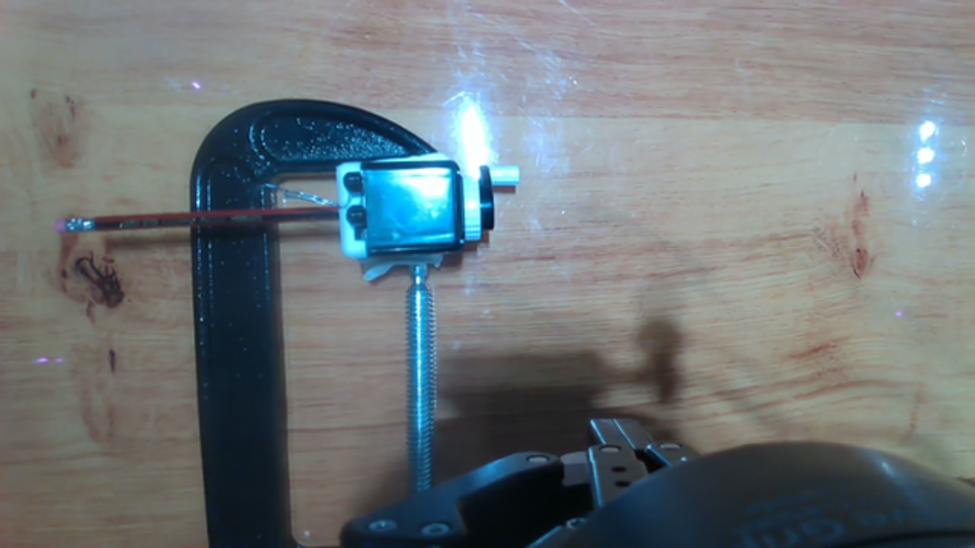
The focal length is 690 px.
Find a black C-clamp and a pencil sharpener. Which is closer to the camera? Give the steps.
Black C-clamp: at (279, 139), depth ≈ 38.6 cm
Pencil sharpener: at (415, 207), depth ≈ 32.7 cm
Compare the depths: 32.7 < 38.6
Closer to the camera: pencil sharpener
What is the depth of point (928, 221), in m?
0.418
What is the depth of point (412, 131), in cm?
40.2
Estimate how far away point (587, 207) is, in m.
0.409
